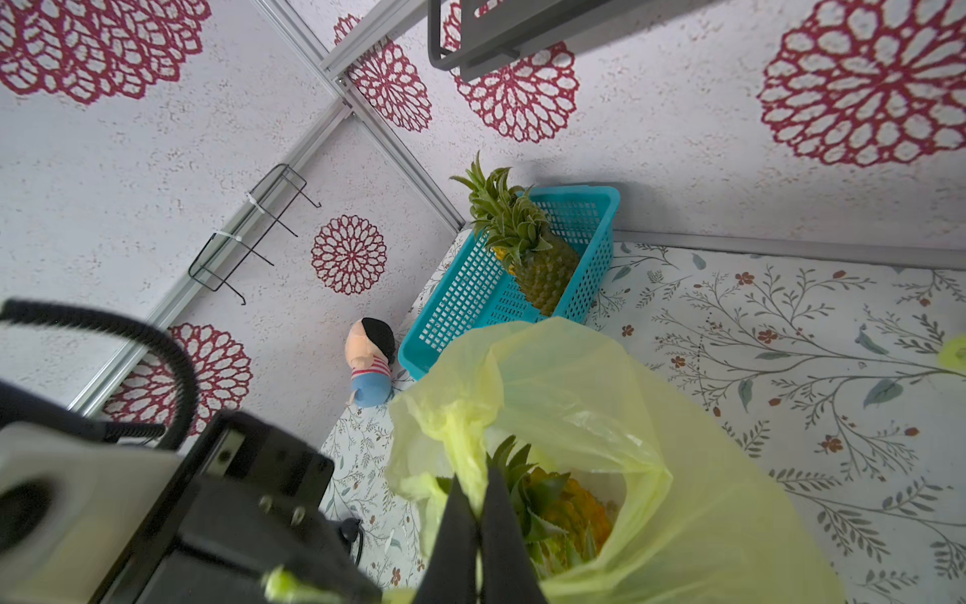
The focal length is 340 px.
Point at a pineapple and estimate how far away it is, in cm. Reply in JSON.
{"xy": [535, 254], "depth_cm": 45.0}
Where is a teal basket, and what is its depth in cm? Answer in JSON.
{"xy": [478, 298], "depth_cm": 64.1}
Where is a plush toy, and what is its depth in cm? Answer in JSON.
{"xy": [370, 343], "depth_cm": 68.3}
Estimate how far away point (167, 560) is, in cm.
12.5
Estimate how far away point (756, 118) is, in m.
0.349
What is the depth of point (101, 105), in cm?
50.0
